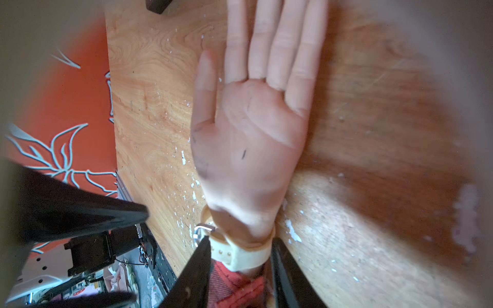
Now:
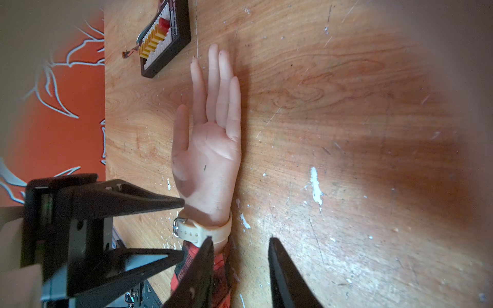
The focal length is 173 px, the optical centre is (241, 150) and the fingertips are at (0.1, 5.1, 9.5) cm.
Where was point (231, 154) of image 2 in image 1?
[292, 139]
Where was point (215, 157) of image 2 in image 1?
[262, 141]
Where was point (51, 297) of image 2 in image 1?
out of view
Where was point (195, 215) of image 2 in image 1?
[227, 223]
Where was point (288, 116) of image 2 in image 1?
[425, 76]
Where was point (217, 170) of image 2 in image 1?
[266, 161]
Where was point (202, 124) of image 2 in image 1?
[240, 83]
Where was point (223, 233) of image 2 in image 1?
[265, 253]
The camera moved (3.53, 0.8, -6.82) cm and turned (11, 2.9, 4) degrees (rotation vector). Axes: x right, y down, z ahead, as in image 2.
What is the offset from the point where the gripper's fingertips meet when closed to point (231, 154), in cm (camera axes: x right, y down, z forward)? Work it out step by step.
Same point in image 1: (292, 139)
Lens distortion: small
With the camera's turn undone = (292, 139) rotated by (-11, -2.9, -4) degrees = (283, 169)
Shift in x = 283 − 231 = 52 px
Pixels from centre = 283 − 241 = 42 px
Depth = (focal length × move right − pixels from centre × move ahead) ÷ shift = (173 × 3.53 − 42 × (-6.82)) ÷ 52 = (610.69 − (-286.44)) ÷ 52 = 897.13 ÷ 52 = 17.3 cm
Right of the camera = (x − centre x) × depth ÷ focal length = (231 − 241) × 17.3 ÷ 173 = -1.0 cm
Down from the camera = (y − centre y) × depth ÷ focal length = (154 − 150) × 17.3 ÷ 173 = 0.4 cm
Offset = (right, down, depth) − fingertips = (-1.0, 0.4, 17.3) − (0.1, 5.1, 9.5) = (-1.1, -4.7, 7.8) cm
Between the fingers? no
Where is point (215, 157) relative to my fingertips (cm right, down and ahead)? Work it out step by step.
Same point in image 1: (262, 141)
Lens distortion: small
With the camera's turn undone = (262, 141) rotated by (-11, -2.9, -4) degrees = (254, 173)
Shift in x = 254 − 215 = 39 px
Pixels from centre = 254 − 241 = 13 px
Depth = (focal length × move right − pixels from centre × move ahead) ÷ shift = (173 × 3.53 − 13 × (-6.82)) ÷ 39 = (610.69 − (-88.66)) ÷ 39 = 699.35 ÷ 39 = 17.9 cm
Right of the camera = (x − centre x) × depth ÷ focal length = (215 − 241) × 17.9 ÷ 173 = -2.7 cm
Down from the camera = (y − centre y) × depth ÷ focal length = (157 − 150) × 17.9 ÷ 173 = 0.7 cm
Offset = (right, down, depth) − fingertips = (-2.7, 0.7, 17.9) − (0.1, 5.1, 9.5) = (-2.8, -4.4, 8.4) cm
Between the fingers? no
